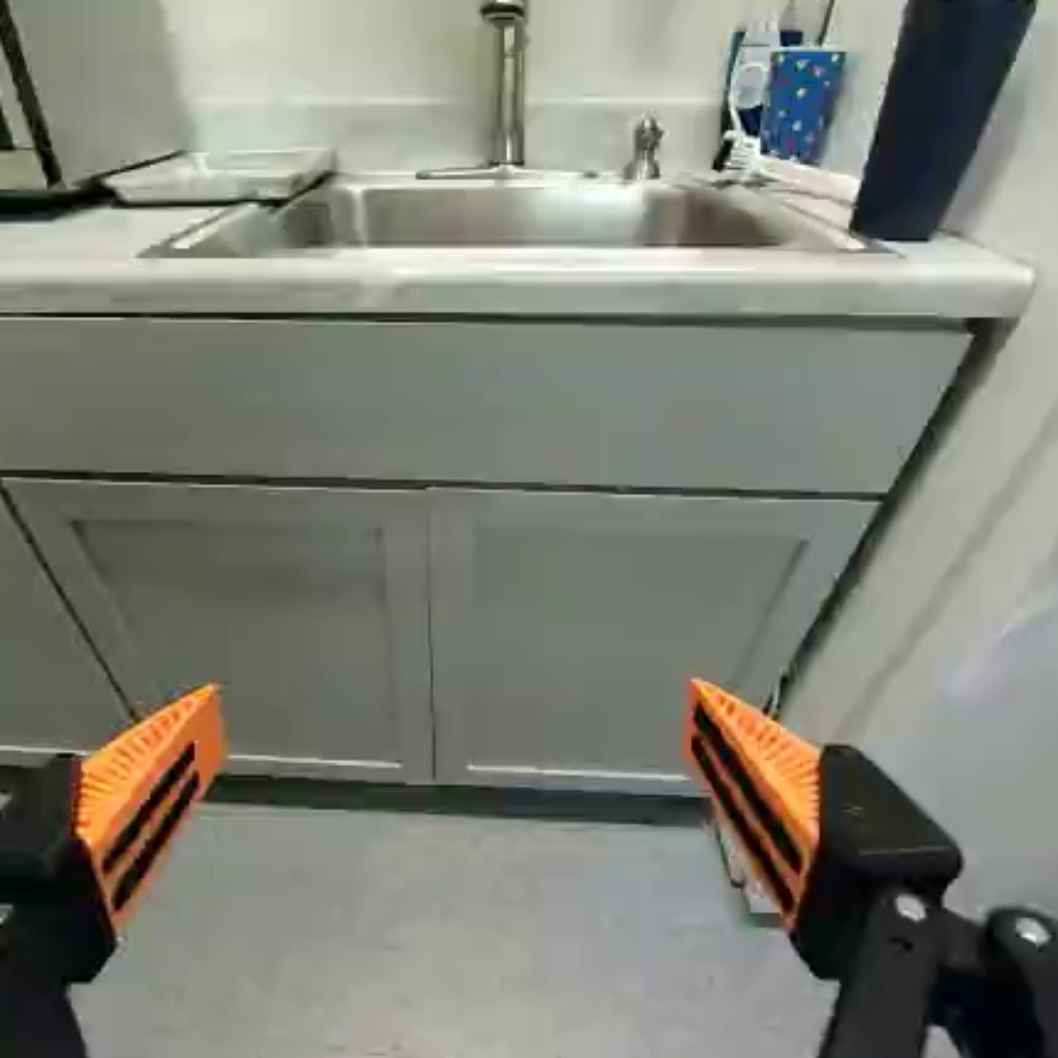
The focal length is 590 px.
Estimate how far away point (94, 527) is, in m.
0.657
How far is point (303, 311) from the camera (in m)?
0.492
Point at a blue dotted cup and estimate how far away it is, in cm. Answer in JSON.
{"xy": [805, 75], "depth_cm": 69.8}
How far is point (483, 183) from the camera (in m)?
0.830
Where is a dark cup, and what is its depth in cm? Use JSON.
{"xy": [958, 45], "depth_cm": 41.9}
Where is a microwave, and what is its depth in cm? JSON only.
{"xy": [8, 70], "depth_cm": 55.3}
